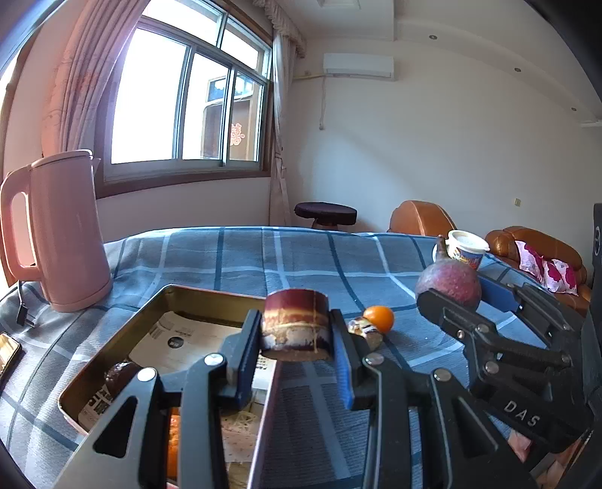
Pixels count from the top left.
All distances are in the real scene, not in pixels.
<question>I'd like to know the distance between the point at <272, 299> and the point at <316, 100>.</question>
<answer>approx. 270.7 cm</answer>
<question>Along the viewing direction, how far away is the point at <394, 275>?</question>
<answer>approx. 40.9 cm</answer>
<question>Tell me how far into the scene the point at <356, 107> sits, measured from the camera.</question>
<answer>approx. 203.2 cm</answer>
